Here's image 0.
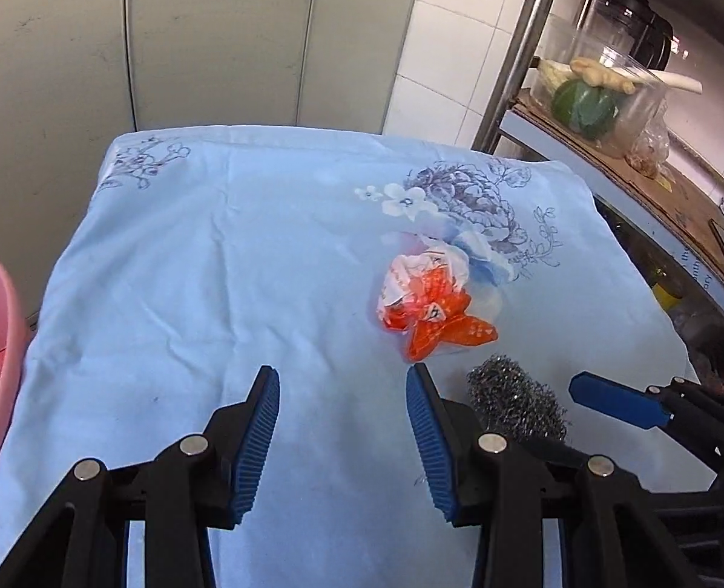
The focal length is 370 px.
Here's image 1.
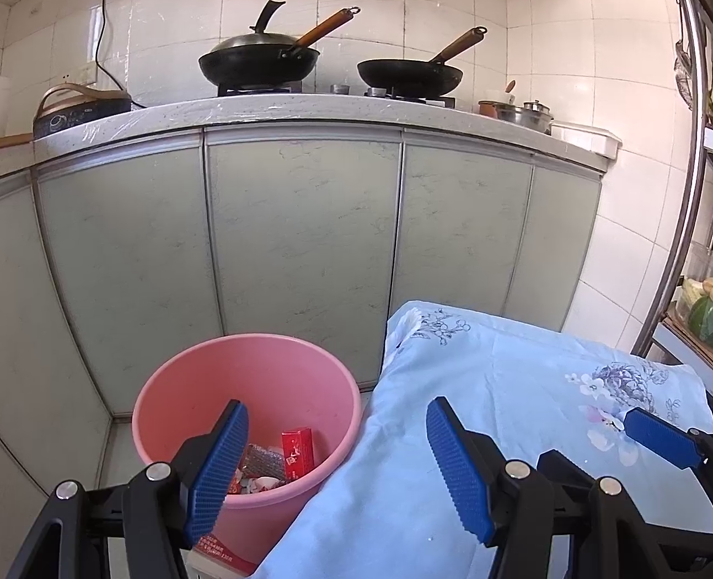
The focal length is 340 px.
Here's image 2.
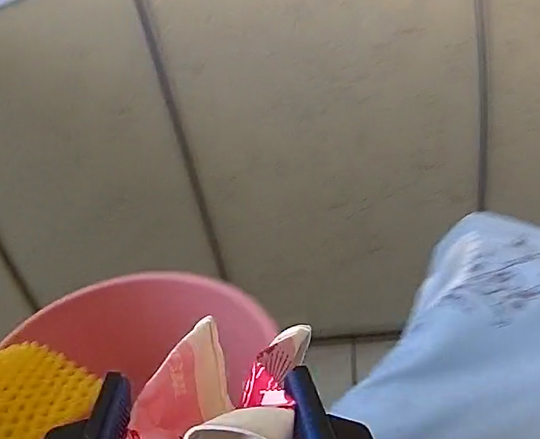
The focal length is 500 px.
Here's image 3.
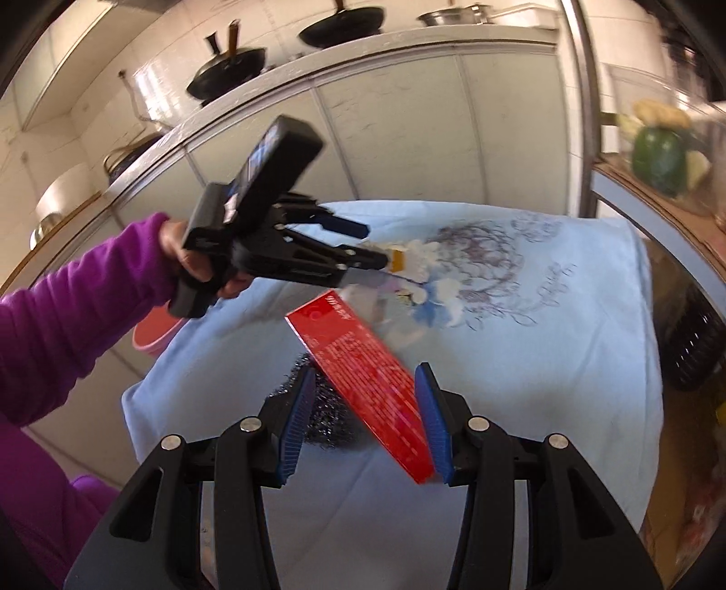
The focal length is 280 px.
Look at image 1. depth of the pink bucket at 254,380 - 40.0 centimeters
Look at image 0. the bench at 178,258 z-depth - 22.1 centimeters
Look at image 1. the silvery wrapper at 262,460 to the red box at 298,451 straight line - 7.5 centimeters
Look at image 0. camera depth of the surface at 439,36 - 83.2 centimeters
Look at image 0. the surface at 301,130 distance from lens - 32.4 centimeters
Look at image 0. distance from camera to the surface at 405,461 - 17.4 centimeters
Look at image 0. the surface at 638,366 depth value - 24.5 centimeters
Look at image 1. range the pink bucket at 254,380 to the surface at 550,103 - 138.7 centimeters
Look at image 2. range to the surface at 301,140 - 63.3 centimeters
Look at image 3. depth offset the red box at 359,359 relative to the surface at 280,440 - 9.4 centimeters
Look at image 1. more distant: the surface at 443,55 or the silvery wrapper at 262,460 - The surface at 443,55
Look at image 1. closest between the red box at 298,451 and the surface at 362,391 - The red box at 298,451
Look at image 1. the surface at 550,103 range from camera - 103.3 centimeters
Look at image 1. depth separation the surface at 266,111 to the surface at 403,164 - 14.3 centimeters
